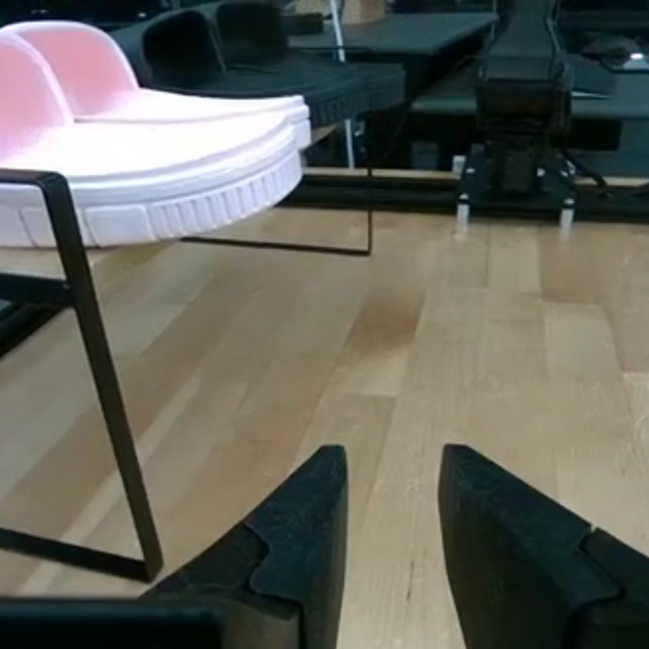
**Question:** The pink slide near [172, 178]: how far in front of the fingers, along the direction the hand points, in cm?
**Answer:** Around 12.3 centimetres.

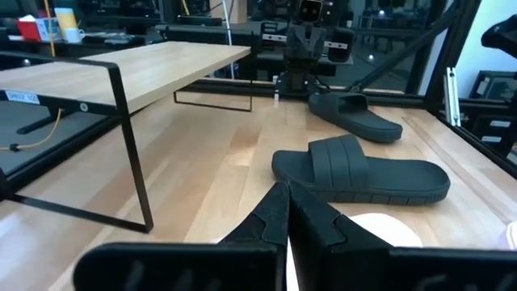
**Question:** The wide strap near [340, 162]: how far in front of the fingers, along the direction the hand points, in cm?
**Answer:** Around 21.4 centimetres.

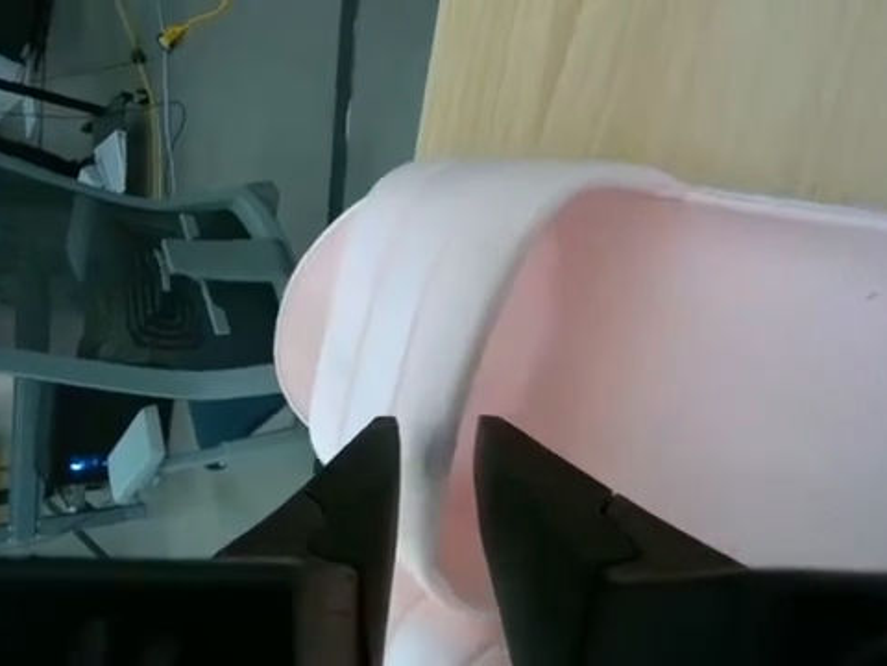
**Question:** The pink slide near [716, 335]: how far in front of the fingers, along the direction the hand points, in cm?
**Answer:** Around 2.9 centimetres.

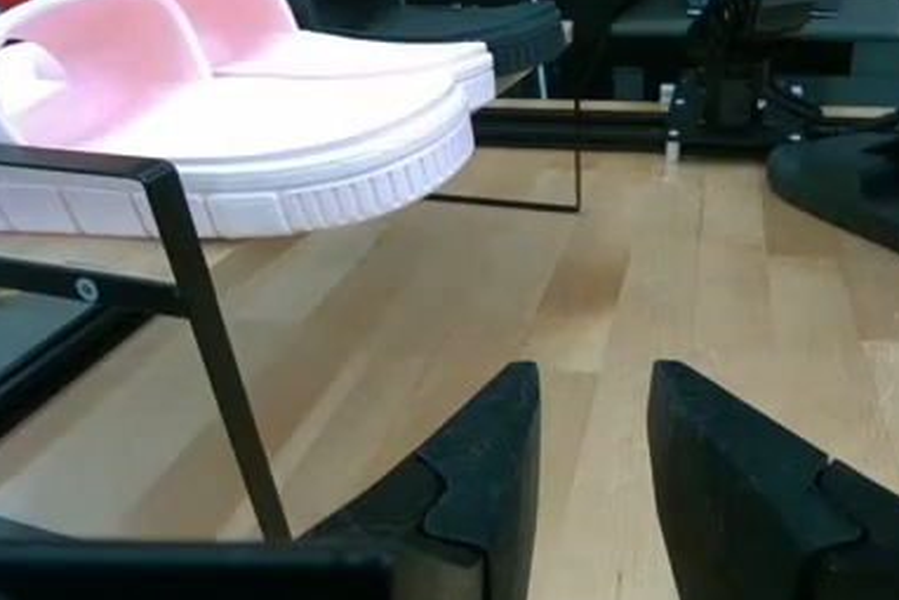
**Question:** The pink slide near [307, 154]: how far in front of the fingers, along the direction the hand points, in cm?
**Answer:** Around 11.8 centimetres.

